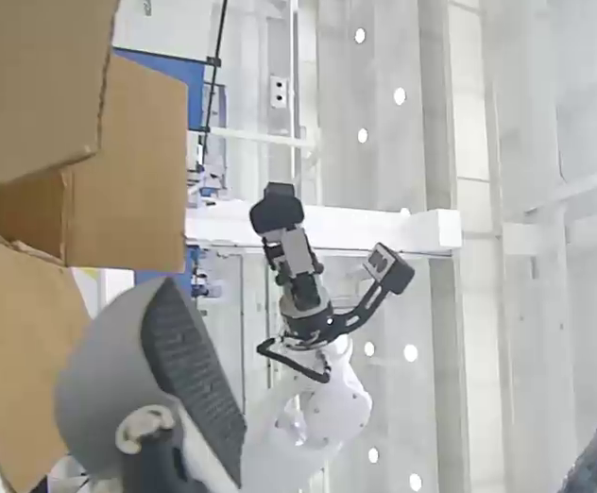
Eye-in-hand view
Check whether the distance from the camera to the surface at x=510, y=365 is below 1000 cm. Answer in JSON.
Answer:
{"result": true}
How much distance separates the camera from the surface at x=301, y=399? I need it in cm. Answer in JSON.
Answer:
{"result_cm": 50.6}
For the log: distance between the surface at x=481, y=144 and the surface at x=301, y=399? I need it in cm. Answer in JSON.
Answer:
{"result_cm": 477.8}
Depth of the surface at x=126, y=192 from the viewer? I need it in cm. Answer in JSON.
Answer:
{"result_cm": 51.9}
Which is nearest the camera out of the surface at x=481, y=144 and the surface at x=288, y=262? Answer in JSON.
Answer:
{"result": "surface at x=288, y=262"}
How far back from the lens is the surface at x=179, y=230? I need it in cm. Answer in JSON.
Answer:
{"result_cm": 54.8}
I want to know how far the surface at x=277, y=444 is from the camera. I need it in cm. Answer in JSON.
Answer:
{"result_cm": 51.6}
